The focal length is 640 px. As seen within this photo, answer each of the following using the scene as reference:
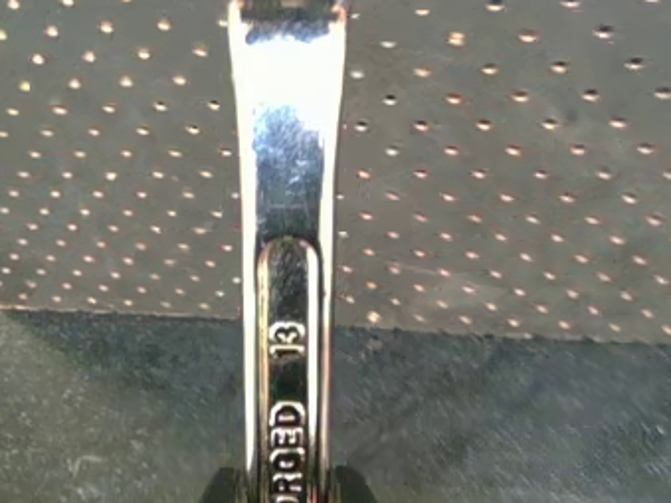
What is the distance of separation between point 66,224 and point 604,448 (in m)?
0.315

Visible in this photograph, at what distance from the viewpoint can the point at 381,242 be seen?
0.340 m

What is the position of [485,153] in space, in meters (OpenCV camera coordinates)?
(0.065, -0.043, 0.293)

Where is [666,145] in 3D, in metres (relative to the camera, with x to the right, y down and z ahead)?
(0.135, -0.043, 0.280)

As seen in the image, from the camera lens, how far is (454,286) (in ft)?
1.173

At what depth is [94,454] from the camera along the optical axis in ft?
1.163

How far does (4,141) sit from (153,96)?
0.310 ft

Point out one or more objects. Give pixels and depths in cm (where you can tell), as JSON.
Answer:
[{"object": "pegboard", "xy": [600, 94], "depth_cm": 26.7}, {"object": "chrome wrench", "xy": [287, 254]}]

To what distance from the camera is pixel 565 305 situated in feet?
1.175

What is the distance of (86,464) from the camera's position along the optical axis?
1.152ft

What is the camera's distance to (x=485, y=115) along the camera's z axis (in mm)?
280

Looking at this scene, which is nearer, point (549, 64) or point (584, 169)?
point (549, 64)

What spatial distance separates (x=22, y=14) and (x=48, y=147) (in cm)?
7.2

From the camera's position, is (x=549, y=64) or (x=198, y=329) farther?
(x=198, y=329)

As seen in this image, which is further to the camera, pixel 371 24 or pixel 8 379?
pixel 8 379

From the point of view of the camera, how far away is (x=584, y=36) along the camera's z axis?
0.251 meters

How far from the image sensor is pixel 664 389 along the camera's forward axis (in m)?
0.352

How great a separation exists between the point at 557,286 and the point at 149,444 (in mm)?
240
